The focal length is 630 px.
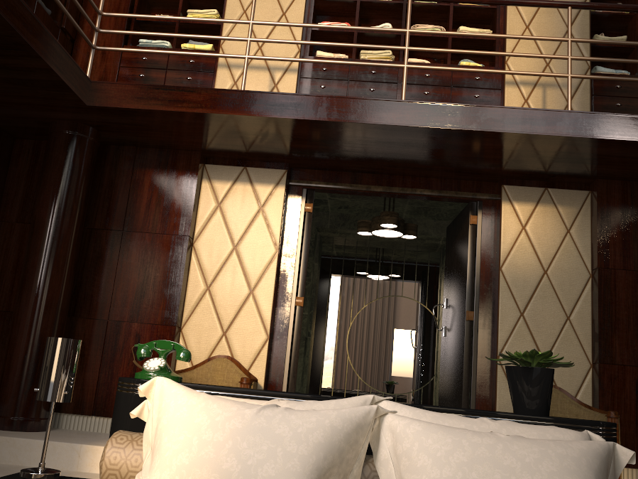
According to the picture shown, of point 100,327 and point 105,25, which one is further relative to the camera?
point 105,25

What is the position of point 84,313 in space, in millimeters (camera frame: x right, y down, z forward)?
(-1550, 486, 4184)

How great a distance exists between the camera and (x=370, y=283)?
20.2ft

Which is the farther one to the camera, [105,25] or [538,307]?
[105,25]

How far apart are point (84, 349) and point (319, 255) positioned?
2545 mm

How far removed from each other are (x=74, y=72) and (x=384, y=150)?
1916 millimetres

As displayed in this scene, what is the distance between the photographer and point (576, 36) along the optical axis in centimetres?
454

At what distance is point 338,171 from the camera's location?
4.55m

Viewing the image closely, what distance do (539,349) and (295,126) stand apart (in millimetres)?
2116

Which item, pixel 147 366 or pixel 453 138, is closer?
pixel 147 366

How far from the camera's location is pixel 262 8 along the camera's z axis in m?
4.73

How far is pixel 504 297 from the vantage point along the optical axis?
415cm

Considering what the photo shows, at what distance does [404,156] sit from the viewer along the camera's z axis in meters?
4.15

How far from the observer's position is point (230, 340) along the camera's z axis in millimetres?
4176

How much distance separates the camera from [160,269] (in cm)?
422

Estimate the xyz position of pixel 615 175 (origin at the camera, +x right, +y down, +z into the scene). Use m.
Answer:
(1.96, -0.42, 4.13)

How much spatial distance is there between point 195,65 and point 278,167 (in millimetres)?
1048

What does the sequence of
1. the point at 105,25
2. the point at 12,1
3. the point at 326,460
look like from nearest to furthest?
1. the point at 326,460
2. the point at 12,1
3. the point at 105,25

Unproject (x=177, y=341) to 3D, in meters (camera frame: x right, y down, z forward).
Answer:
(-0.94, 0.67, 4.17)

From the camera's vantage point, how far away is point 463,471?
1.16 metres

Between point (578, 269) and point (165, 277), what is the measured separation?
275 cm

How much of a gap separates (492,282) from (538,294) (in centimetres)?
32

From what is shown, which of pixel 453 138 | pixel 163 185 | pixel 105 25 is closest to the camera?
pixel 453 138
